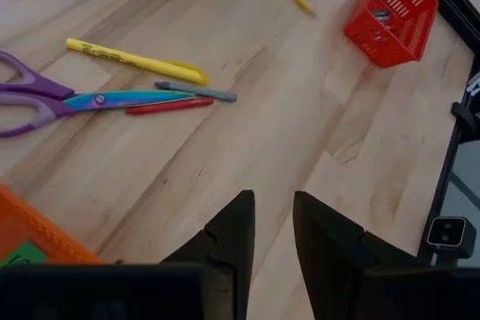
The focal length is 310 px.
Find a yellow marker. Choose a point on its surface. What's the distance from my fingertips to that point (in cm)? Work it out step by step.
Where the fingertips would meet: pixel (276, 207), depth ≈ 11.0 cm
Yellow marker: pixel (136, 60), depth ≈ 29.9 cm
Forward = object depth - fingertip depth = 29.9 - 11.0 = 18.9 cm
Right of the fingertips ≈ -12.0 cm
Down from the fingertips ≈ -11.0 cm
Total distance = √(forward² + right² + down²) = √(18.9² + (-12.0)² + (-11.0)²) = 24.9 cm
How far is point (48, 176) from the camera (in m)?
0.251
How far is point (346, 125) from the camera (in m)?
0.414
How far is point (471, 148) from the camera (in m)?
2.062
